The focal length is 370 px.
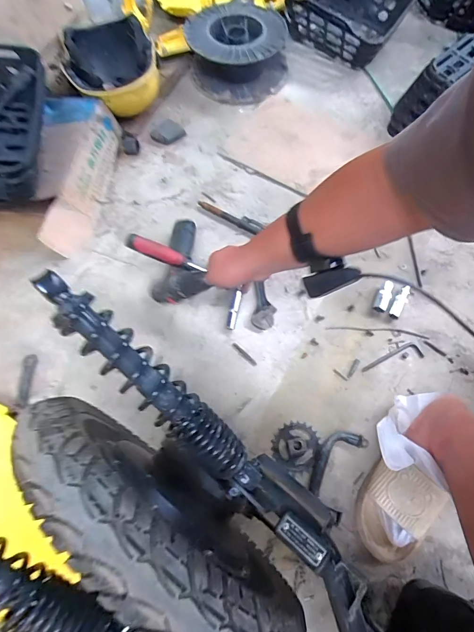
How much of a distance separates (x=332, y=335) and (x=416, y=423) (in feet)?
0.742

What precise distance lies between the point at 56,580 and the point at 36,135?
2.733 feet

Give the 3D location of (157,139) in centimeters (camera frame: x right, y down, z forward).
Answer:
(-19.0, -44.0, 95.9)

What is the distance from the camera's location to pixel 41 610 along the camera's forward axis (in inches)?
13.11

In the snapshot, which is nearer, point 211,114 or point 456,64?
point 456,64

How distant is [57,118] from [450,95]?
0.863m

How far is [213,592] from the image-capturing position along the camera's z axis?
0.284 metres

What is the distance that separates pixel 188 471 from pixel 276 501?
10.5 centimetres

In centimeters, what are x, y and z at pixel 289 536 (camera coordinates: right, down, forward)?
(5.5, 22.0, 36.9)

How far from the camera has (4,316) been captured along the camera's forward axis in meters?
0.803

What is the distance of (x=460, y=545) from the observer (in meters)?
0.573

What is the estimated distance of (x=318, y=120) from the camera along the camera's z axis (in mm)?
958

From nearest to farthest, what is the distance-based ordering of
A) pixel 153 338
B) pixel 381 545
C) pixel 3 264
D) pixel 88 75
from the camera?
1. pixel 381 545
2. pixel 153 338
3. pixel 3 264
4. pixel 88 75

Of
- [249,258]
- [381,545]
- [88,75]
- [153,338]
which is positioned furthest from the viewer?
[88,75]

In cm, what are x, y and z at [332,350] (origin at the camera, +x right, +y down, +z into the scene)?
(19.2, 6.8, 71.7)

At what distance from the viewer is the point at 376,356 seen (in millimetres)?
707

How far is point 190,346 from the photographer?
75.4cm

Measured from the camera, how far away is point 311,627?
0.564m

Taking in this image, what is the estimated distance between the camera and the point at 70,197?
82.0 cm

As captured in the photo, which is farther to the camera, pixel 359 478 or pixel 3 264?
pixel 3 264

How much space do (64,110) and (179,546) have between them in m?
0.933

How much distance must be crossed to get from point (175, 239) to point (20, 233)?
0.353 m

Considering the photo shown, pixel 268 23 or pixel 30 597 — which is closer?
pixel 30 597
